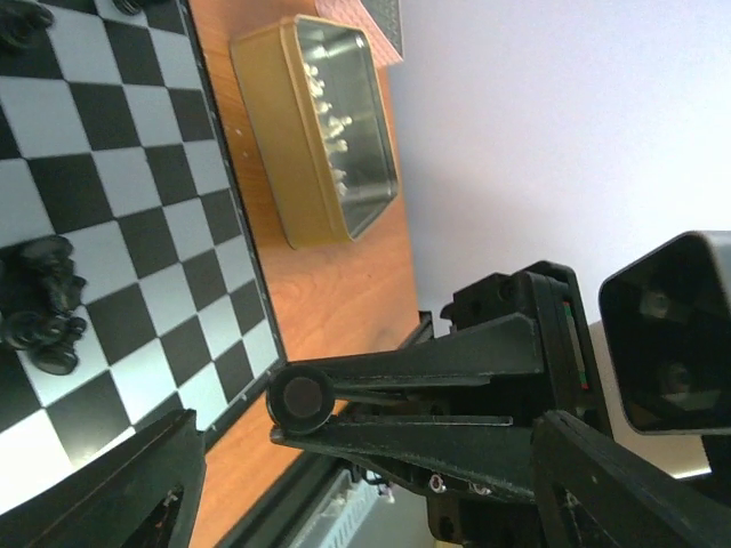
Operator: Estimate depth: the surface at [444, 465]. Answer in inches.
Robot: Roughly 4.7 inches from the viewpoint.
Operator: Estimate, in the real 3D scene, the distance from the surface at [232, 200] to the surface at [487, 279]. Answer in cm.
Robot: ~19.7 centimetres
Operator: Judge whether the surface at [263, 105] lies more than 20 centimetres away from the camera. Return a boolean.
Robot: true
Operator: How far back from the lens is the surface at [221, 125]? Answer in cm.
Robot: Roughly 29.9 centimetres from the viewpoint.
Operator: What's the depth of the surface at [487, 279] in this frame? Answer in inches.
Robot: It's about 6.7 inches away.
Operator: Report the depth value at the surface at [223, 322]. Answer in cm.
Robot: That's 28.3 centimetres.
